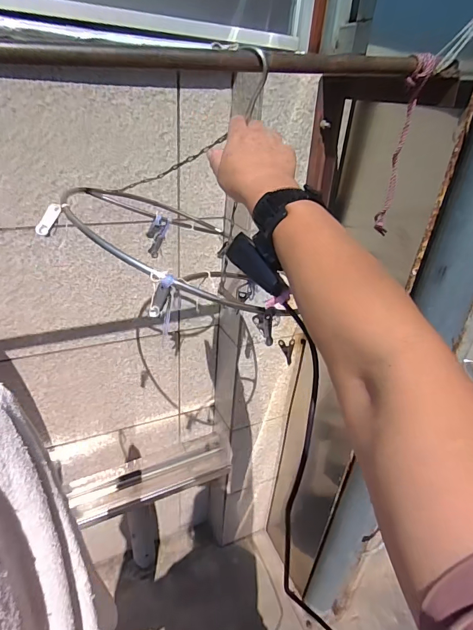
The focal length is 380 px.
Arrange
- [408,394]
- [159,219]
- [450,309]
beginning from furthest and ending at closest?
[450,309], [159,219], [408,394]

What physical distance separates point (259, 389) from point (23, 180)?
77.9 centimetres

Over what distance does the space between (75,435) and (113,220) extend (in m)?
0.615

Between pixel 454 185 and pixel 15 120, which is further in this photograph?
pixel 15 120

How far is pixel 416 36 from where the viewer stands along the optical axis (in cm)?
78.3

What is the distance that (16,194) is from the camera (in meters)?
0.739

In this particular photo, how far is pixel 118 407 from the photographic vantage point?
3.603ft

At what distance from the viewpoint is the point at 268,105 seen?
73.2cm

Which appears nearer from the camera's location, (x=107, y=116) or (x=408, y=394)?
(x=408, y=394)

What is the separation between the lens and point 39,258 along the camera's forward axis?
813 millimetres

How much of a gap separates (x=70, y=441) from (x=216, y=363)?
459 mm

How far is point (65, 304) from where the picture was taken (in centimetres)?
88.3

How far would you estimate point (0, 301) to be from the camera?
819 millimetres

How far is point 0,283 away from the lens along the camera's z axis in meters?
0.802

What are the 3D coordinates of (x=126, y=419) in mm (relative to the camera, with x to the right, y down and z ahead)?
(-326, 310, 1131)

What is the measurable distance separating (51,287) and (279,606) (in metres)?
1.336

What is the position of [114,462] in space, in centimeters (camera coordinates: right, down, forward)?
(-38.0, 46.3, 119.5)

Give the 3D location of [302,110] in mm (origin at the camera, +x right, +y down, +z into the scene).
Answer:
(131, -409, 763)

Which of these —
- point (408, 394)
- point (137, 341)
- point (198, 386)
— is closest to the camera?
point (408, 394)

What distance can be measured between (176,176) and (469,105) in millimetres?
553

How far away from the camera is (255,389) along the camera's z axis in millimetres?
1115

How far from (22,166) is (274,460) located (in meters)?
1.147

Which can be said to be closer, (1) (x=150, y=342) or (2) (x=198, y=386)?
(1) (x=150, y=342)
